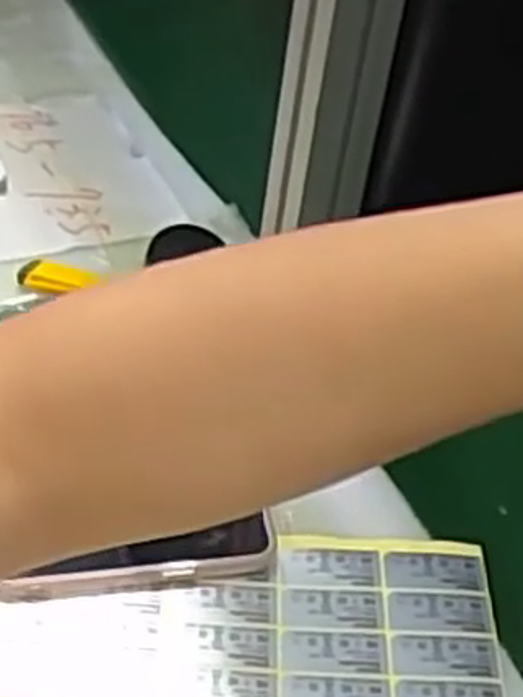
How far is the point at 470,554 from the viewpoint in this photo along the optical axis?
60.6 cm

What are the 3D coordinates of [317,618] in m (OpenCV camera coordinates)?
(0.029, 0.139, 0.569)

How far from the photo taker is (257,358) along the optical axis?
273 mm

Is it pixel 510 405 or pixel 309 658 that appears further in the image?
pixel 309 658

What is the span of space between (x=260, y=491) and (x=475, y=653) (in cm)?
30.7

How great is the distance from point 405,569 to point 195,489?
326 mm

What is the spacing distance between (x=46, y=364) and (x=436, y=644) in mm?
340

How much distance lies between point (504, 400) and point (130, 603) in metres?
0.345

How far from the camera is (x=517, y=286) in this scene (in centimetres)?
24.1

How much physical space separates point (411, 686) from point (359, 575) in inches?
2.74

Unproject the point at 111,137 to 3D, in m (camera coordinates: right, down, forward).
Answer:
(-0.119, -0.165, 0.898)

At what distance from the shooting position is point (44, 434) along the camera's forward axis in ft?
0.947

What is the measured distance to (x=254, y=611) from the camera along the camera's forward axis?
1.872 ft

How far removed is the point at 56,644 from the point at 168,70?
92.3 cm

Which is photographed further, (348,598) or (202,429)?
(348,598)

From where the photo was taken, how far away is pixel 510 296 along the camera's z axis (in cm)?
24.3

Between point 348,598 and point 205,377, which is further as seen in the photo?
point 348,598

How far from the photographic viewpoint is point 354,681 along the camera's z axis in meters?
0.542

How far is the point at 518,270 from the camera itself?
240 millimetres

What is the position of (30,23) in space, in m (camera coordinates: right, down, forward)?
(-0.213, -0.297, 1.056)

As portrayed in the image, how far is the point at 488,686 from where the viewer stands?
544 mm
